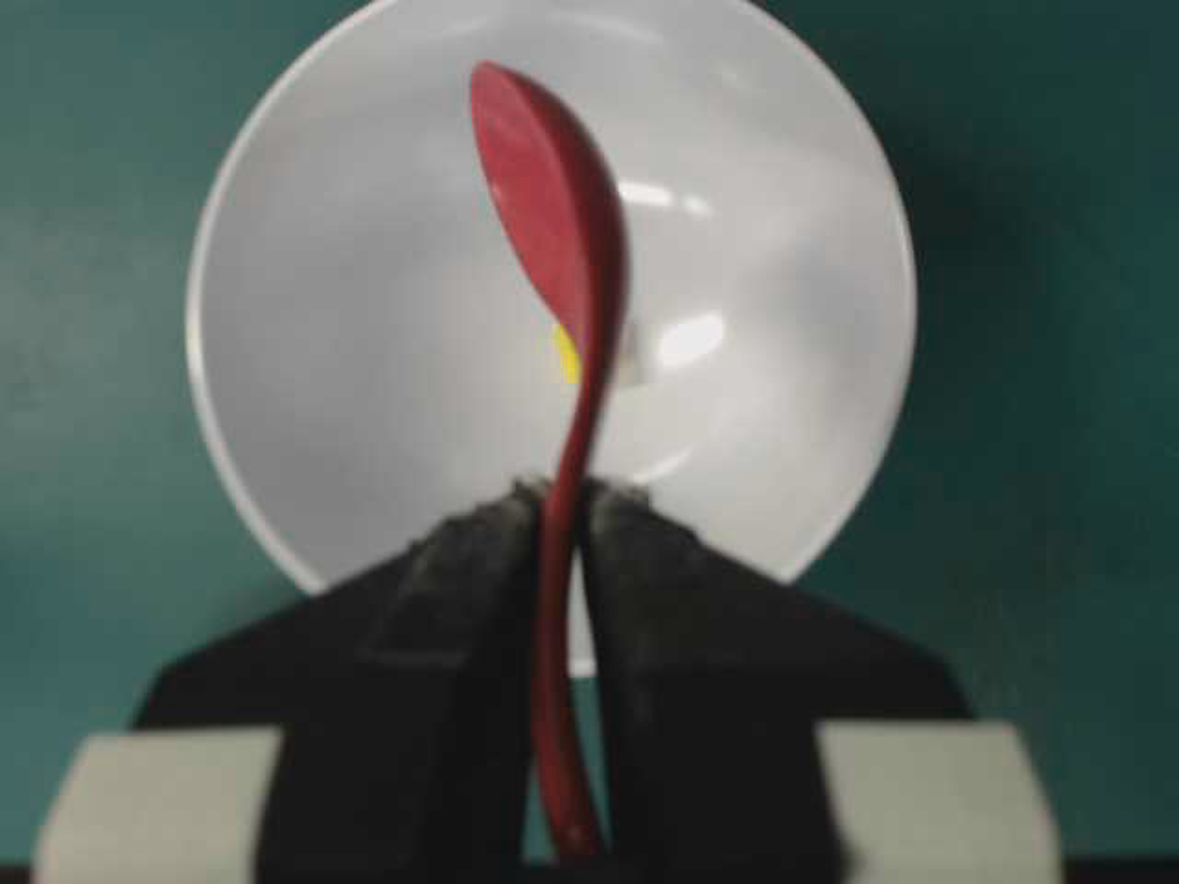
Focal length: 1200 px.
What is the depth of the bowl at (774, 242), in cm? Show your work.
Actual size ≈ 14.9 cm
Opposite edges: (187, 300), (914, 281)
Apparent size = √((914 - 187)² + (300 - 281)²) = 727 px
Distance from the camera = focal length · actual size / apparent size = 1200 · 14.9 / 727 = 24.6 cm
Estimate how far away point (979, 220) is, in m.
0.290
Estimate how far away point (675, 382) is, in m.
0.288
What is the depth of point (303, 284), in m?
0.274
